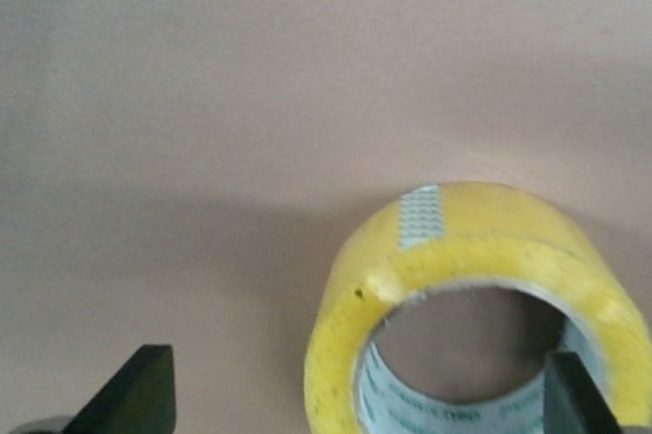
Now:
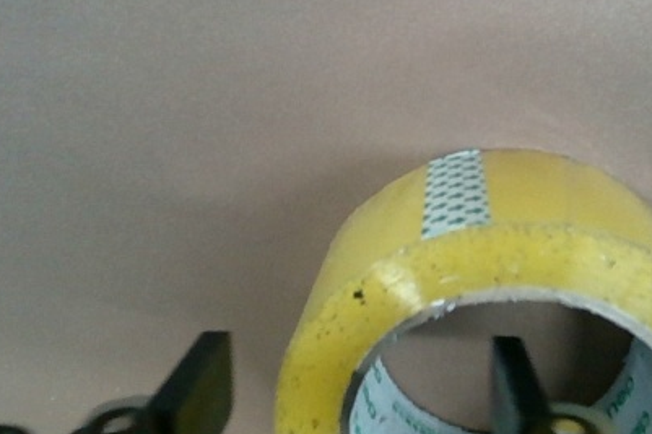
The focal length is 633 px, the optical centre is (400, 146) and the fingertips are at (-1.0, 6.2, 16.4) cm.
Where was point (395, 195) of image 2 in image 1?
[378, 222]
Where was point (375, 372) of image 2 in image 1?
[373, 359]
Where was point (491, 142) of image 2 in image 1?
[446, 178]
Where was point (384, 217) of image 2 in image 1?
[371, 237]
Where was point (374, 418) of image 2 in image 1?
[376, 392]
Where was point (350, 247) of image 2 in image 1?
[349, 261]
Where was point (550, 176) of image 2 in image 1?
[487, 199]
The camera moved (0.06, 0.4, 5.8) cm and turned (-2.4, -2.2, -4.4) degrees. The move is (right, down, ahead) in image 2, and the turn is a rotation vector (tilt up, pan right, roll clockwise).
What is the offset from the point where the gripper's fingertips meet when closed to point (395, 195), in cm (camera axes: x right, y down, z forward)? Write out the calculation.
In image 1: (378, 222)
Lens distortion: small
Without the rotation = (378, 222) rotated by (2.4, 2.2, 4.4) degrees = (398, 194)
Disparity in x = 398 - 395 = 3 px, too small to triangulate
Depth ≈ 15.8 cm
Right of the camera = (x - centre x) * depth / focal length = (395 - 400) * 15.8 / 633 = -0.1 cm
Down from the camera = (y - centre y) * depth / focal length = (195 - 146) * 15.8 / 633 = 1.2 cm
Offset = (right, down, depth) - fingertips = (-0.1, 1.2, 15.8) - (-1.0, 6.2, 16.4) = (0.9, -5.0, -0.6) cm
Between the fingers? no
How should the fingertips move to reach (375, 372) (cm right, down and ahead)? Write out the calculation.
In image 1: (373, 359)
Lens distortion: small
Without the rotation = (373, 359) rotated by (2.4, 2.2, 4.4) degrees = (382, 328)
Disparity in y = 328 - 372 = -44 px
Pixels from centre = 328 - 146 = 182 px
Depth = (focal length * move down - pixels from centre * move ahead) / disparity = (633 * 0.4 - 182 * 5.8) / (-44) = (253.2 - 1055.6) / (-44) = -802.4 / (-44) = 18.2 cm
Right of the camera = (x - centre x) * depth / focal length = (375 - 400) * 18.2 / 633 = -0.7 cm
Down from the camera = (y - centre y) * depth / focal length = (372 - 146) * 18.2 / 633 = 6.5 cm
Offset = (right, down, depth) - fingertips = (-0.7, 6.5, 18.2) - (-1.0, 6.2, 16.4) = (0.3, 0.3, 1.8) cm
Between the fingers? no
